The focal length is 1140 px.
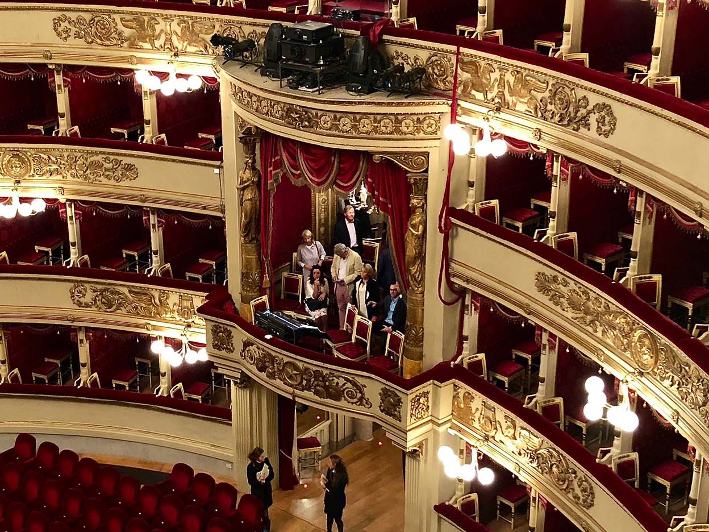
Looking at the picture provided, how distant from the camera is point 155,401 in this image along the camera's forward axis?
22742 millimetres

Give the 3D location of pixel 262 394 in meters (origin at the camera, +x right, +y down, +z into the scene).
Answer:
(-1.71, 2.37, 21.08)

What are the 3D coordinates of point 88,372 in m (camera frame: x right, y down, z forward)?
(-5.51, 2.19, 23.32)

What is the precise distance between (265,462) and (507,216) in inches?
260

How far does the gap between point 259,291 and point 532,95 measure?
6789mm

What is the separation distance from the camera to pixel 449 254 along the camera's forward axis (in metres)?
18.0

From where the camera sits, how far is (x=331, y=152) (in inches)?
728

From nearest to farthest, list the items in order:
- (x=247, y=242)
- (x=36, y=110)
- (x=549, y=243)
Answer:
1. (x=549, y=243)
2. (x=247, y=242)
3. (x=36, y=110)

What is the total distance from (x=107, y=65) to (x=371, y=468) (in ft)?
31.3

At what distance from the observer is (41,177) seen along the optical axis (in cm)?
2213

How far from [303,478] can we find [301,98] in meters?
8.47

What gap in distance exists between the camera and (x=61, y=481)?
68.6ft

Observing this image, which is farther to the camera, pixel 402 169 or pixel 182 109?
pixel 182 109

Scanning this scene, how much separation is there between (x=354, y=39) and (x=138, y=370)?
969 cm

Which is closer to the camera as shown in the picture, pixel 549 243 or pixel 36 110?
pixel 549 243

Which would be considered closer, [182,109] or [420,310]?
[420,310]

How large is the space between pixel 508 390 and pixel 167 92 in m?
8.67

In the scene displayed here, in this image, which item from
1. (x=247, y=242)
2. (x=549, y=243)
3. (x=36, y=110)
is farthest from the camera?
(x=36, y=110)

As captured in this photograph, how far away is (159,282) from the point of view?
22116 mm

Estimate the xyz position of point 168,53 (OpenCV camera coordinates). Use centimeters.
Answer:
(-346, -395, 2099)

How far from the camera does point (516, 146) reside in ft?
56.6

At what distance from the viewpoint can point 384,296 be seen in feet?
64.8

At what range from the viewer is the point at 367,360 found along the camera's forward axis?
18.7m
